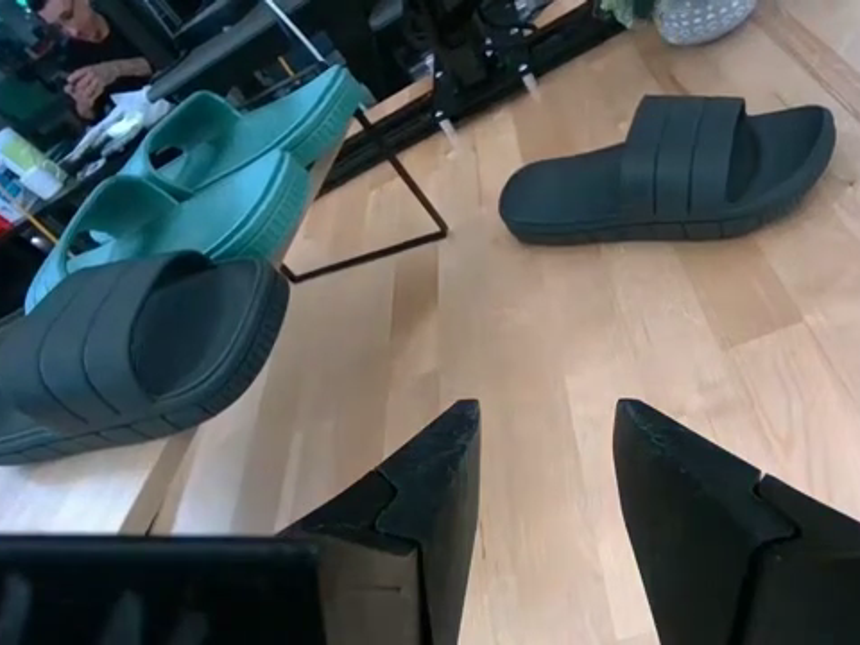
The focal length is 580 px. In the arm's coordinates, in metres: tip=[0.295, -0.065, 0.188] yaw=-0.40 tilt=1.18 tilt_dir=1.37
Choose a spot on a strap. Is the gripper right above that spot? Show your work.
Strap: at (722, 115)
Spot straight below the gripper: below the picture
Offset right in the picture: about 0.089 m
Offset up in the picture: about 0.296 m
Picture right, in the arm's axes = (cos(yaw), sin(yaw)) = (cos(-0.40), sin(-0.40)) = (0.921, -0.389)
Picture up, in the arm's axes = (-sin(yaw), cos(yaw)) = (0.389, 0.921)
Move = offset right * picture right + offset up * picture up = 0.089 * (0.921, -0.389) + 0.296 * (0.389, 0.921) = (0.197, 0.238) m
Goal = tip + move = (0.295, -0.065) + (0.197, 0.238) = (0.492, 0.173) m
Distance to move = sqrt(0.197^2 + 0.238^2) = 0.309 m
Lined up (within 0.02 m)? 0.309 >= 0.02, so no
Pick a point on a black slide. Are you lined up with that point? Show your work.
Black slide: at (713, 169)
Spot straight below the gripper: below the picture
Offset right in the picture: about 0.071 m
Offset up in the picture: about 0.259 m
Picture right, in the arm's axes = (cos(yaw), sin(yaw)) = (cos(-0.40), sin(-0.40)) = (0.921, -0.389)
Picture up, in the arm's axes = (-sin(yaw), cos(yaw)) = (0.389, 0.921)
Move = offset right * picture right + offset up * picture up = 0.071 * (0.921, -0.389) + 0.259 * (0.389, 0.921) = (0.166, 0.211) m
Goal = tip + move = (0.295, -0.065) + (0.166, 0.211) = (0.461, 0.146) m
Distance to move = sqrt(0.166^2 + 0.211^2) = 0.268 m
Lined up (within 0.02 m)? 0.268 >= 0.02, so no
